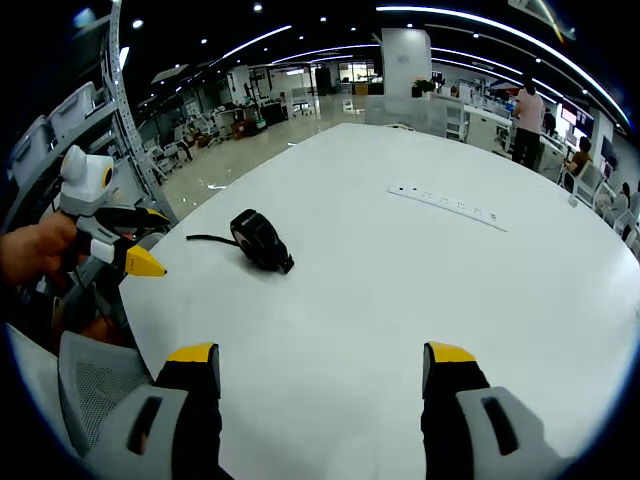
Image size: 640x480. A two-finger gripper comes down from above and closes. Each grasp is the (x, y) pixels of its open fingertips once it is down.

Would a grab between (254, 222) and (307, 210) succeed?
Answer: No

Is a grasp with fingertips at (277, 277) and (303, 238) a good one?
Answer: No

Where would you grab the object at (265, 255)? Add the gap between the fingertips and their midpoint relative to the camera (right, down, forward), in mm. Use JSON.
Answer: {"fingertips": [[236, 245], [275, 224]], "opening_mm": 70, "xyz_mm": [-105, -17, 311]}

